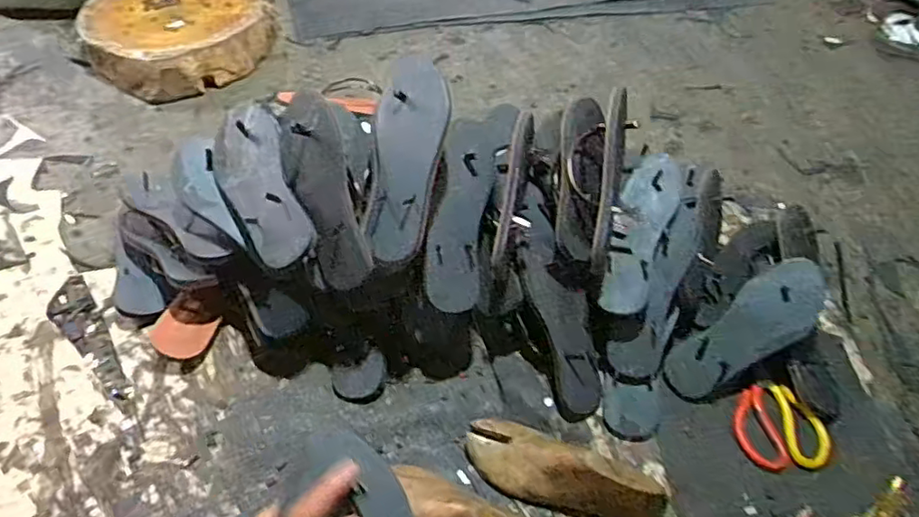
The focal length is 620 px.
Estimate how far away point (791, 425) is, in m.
0.80
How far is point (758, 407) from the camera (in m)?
0.80
